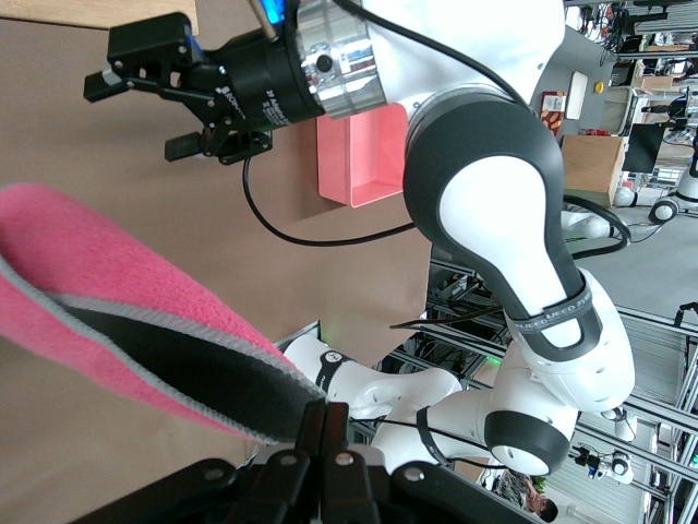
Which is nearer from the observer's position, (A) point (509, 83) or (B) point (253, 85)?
(A) point (509, 83)

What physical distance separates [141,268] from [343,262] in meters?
0.970

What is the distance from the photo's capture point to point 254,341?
16.3 cm

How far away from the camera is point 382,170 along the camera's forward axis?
3.608 feet

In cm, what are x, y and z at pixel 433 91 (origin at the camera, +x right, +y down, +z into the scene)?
(6.3, -13.7, 32.8)

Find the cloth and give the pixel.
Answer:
[121,296]

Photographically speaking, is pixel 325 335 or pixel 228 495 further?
pixel 325 335

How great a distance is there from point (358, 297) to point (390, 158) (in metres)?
0.402

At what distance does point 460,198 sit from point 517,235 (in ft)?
0.189

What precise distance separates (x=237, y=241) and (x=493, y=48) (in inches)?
24.69

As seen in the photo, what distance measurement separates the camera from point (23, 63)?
0.500 metres

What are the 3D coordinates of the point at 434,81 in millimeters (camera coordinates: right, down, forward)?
(63, -141, 321)

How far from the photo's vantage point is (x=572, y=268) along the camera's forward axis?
0.354 meters

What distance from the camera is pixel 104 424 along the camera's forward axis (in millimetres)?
684

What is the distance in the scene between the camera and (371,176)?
3.597 ft

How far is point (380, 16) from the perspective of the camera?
294mm

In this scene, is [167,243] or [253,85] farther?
[167,243]

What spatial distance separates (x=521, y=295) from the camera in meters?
0.357
